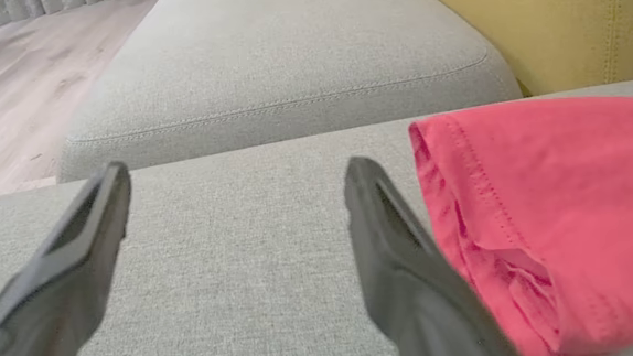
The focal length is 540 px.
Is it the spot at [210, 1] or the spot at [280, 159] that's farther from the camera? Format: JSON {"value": "spot at [210, 1]"}
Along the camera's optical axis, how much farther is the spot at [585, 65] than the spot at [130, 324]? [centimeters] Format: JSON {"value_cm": 32.6}
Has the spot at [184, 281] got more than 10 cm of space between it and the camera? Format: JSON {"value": true}
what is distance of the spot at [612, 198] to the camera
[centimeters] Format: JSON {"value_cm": 21.8}
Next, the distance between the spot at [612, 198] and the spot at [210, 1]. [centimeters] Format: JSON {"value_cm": 87.1}
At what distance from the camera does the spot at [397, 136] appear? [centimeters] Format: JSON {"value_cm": 41.3}
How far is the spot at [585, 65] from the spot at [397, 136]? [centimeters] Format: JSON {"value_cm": 28.4}
